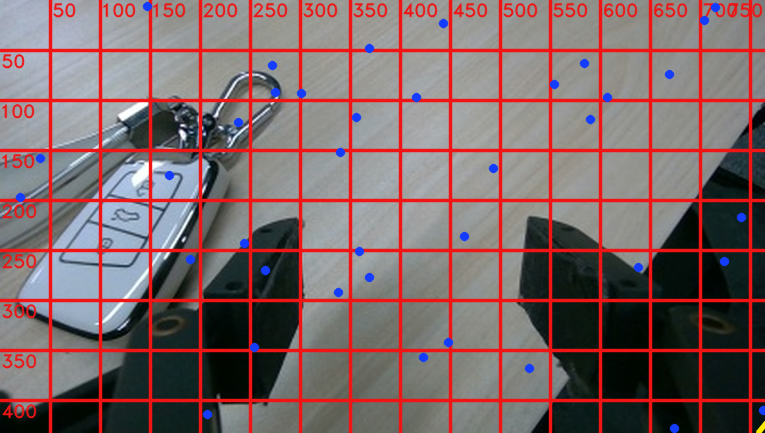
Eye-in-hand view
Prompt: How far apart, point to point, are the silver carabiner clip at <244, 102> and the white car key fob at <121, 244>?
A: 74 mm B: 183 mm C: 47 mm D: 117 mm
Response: A

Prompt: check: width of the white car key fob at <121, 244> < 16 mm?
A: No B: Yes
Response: A

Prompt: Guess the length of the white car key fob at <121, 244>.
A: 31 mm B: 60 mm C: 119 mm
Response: B

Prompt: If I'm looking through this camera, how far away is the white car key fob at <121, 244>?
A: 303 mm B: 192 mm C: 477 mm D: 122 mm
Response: D

